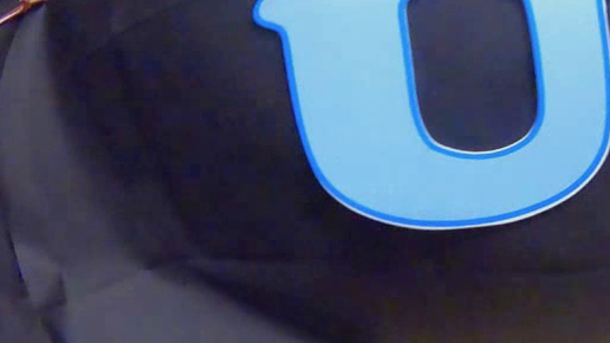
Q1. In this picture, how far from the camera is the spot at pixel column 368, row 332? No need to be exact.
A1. 20 in

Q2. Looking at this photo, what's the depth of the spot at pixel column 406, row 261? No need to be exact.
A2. 17 in

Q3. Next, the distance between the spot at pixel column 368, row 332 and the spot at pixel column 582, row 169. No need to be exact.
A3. 15 in

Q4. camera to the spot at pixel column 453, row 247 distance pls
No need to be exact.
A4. 16 in

